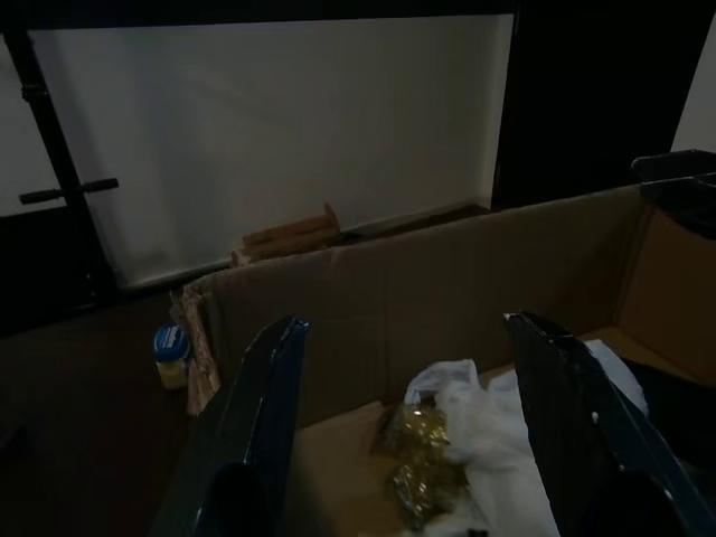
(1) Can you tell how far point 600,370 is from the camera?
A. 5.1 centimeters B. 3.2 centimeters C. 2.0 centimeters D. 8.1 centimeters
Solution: D
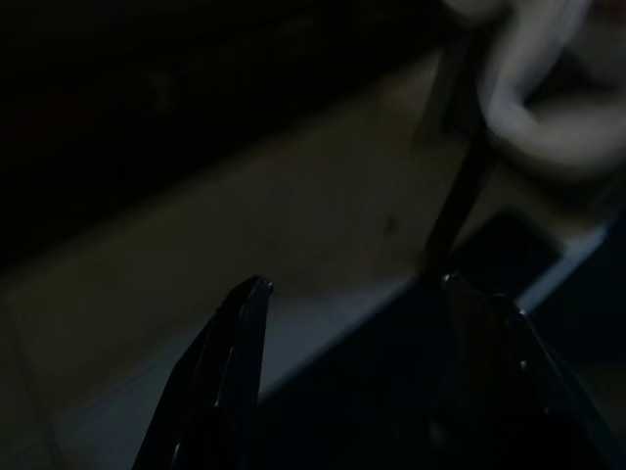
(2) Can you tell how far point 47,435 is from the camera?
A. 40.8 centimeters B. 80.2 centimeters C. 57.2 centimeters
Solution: B
